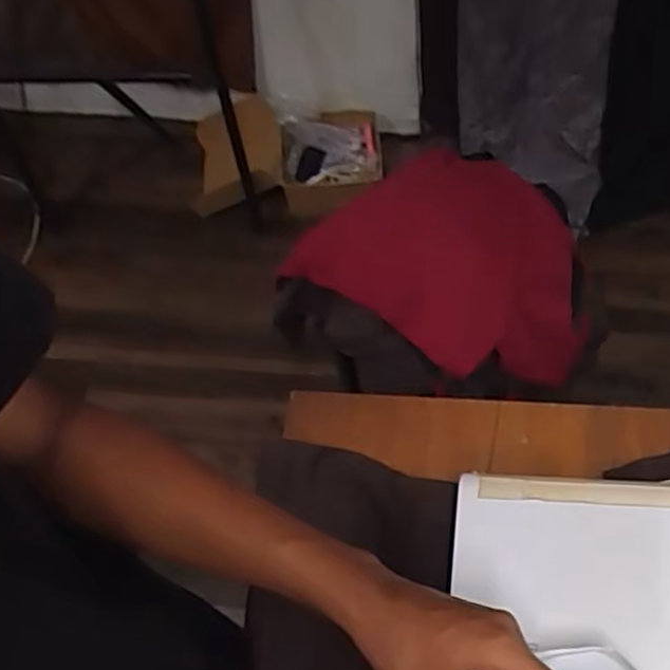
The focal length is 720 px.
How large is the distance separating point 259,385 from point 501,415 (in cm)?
105.3

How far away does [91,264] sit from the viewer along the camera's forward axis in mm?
2099

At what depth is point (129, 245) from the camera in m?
2.144

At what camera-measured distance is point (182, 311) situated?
1977mm

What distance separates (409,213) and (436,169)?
8.6 centimetres

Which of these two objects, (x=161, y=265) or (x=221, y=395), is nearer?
(x=221, y=395)

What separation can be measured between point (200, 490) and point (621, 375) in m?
1.495

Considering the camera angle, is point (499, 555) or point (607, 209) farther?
point (607, 209)

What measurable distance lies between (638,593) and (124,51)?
1.893 meters

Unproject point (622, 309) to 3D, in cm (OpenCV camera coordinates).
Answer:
(78.5, -7.2, 187.9)

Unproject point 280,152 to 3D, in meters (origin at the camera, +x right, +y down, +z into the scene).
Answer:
(-0.124, -0.470, 2.052)

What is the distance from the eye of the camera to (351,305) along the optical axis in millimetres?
1114

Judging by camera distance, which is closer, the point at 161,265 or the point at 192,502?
the point at 192,502

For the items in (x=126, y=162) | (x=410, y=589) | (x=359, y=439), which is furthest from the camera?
(x=126, y=162)

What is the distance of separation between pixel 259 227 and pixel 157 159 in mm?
352

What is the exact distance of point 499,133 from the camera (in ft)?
6.805

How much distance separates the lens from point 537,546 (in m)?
0.577

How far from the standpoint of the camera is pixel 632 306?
1888 millimetres

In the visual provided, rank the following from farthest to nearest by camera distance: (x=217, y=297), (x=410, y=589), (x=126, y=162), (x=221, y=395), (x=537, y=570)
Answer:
(x=126, y=162) > (x=217, y=297) > (x=221, y=395) > (x=537, y=570) > (x=410, y=589)

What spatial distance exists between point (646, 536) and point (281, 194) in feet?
5.515

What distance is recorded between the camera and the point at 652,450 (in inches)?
30.16

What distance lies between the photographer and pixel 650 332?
1755 millimetres

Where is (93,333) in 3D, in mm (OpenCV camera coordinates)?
(-560, 10, 1906)
